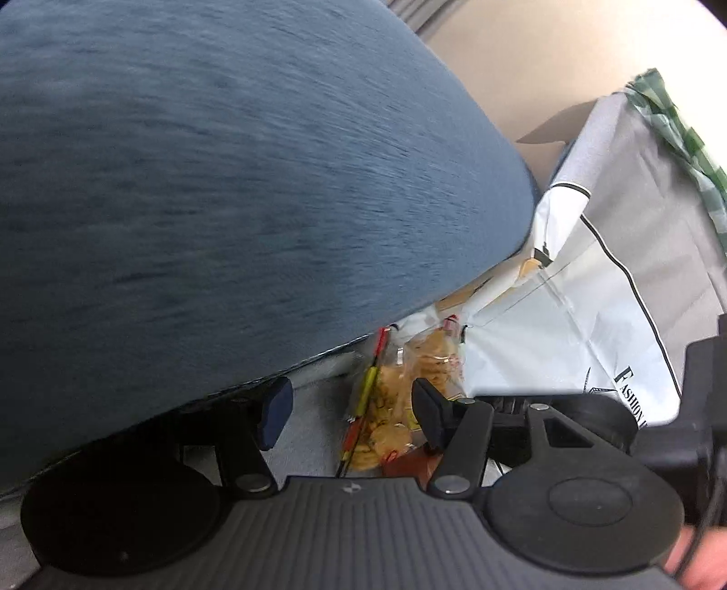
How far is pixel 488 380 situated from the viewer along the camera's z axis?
330mm

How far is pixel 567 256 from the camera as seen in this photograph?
343 millimetres

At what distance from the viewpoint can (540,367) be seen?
34.5 centimetres

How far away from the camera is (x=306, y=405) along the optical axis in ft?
0.61

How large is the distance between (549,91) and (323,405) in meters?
0.67

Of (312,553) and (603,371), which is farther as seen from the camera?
(603,371)

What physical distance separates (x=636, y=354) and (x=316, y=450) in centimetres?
40.1

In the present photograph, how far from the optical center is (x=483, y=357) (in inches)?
13.86

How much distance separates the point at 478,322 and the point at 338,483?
344mm

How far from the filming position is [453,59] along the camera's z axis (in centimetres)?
55.8

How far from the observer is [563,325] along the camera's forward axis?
1.137ft

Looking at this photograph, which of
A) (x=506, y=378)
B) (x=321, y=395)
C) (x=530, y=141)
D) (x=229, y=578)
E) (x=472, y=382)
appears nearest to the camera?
(x=229, y=578)

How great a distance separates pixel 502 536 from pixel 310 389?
15.9 cm

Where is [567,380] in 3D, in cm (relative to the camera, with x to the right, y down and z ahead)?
(25.3, 9.1, 33.6)

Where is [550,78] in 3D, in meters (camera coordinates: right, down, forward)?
(0.378, -0.432, 0.458)

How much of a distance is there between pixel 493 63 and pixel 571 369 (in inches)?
23.37

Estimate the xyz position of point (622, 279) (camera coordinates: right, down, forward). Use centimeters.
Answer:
(32.4, -2.8, 31.3)

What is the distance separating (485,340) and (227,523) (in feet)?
1.17

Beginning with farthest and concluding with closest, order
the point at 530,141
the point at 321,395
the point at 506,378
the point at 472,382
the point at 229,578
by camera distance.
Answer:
the point at 530,141, the point at 506,378, the point at 472,382, the point at 321,395, the point at 229,578

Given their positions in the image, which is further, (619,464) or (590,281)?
(590,281)

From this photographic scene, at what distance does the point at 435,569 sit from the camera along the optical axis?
0.122 ft

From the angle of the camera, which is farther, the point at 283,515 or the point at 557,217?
the point at 557,217

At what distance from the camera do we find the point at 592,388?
0.33m
